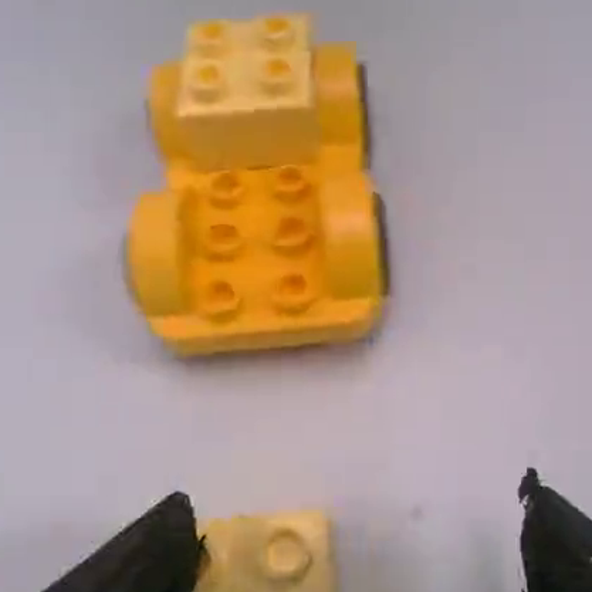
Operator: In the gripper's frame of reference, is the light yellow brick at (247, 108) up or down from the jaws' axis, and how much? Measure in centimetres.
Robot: 6.0 cm up
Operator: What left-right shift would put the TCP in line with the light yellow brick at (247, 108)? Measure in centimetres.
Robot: 2.6 cm left
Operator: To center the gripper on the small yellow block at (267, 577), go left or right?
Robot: Left
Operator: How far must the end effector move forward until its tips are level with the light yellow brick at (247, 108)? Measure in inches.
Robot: 2.7 in
